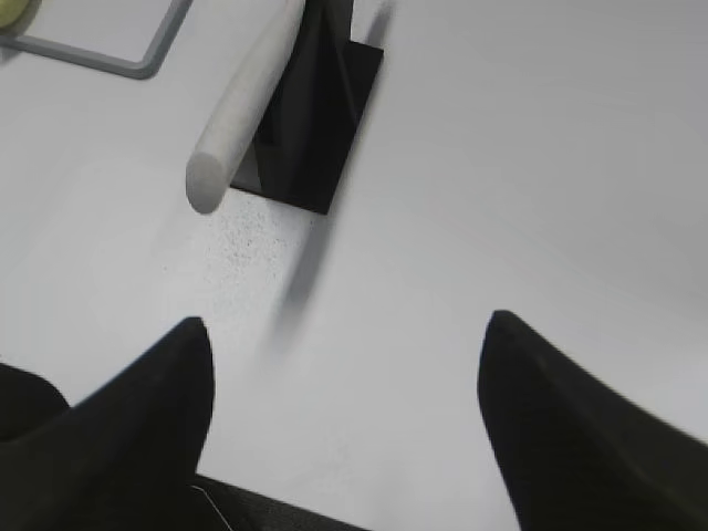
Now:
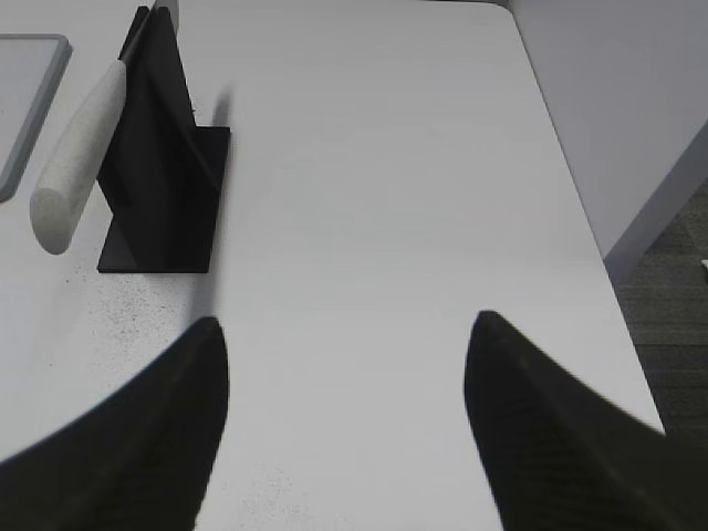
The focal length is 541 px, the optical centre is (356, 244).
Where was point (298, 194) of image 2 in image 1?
[436, 150]
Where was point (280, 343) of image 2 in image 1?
[379, 312]
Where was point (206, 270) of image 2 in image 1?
[326, 211]
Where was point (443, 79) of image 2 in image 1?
[638, 44]
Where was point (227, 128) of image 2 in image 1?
[381, 51]
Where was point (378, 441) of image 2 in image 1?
[448, 441]
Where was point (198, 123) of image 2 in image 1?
[352, 36]
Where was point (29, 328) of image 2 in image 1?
[153, 224]
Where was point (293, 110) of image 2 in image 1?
[457, 42]
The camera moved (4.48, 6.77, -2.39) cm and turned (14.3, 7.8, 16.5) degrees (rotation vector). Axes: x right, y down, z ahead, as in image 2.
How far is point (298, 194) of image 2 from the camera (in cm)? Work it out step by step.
Match in image 1: (436, 150)
Lens distortion: small
Without the rotation = (436, 150) rotated by (-14.3, -7.8, -16.5) degrees = (352, 277)
Parallax in y = 277 − 194 = 83 px
Pixels from centre = 277 − 244 = 33 px
Depth = (focal length × move down − pixels from centre × move ahead) ÷ parallax = (541 × 6.77 − 33 × (-2.39)) ÷ 83 = (3662.57 − (-78.87)) ÷ 83 = 3741.44 ÷ 83 = 45.1 cm
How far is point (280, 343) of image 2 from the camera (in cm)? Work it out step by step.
Match in image 1: (379, 312)
Lens distortion: small
Without the rotation = (379, 312) rotated by (-14.3, -7.8, -16.5) degrees = (345, 456)
Parallax in y = 456 − 343 = 113 px
Pixels from centre = 456 − 244 = 212 px
Depth = (focal length × move down − pixels from centre × move ahead) ÷ parallax = (541 × 6.77 − 212 × (-2.39)) ÷ 113 = (3662.57 − (-506.68)) ÷ 113 = 4169.25 ÷ 113 = 36.9 cm
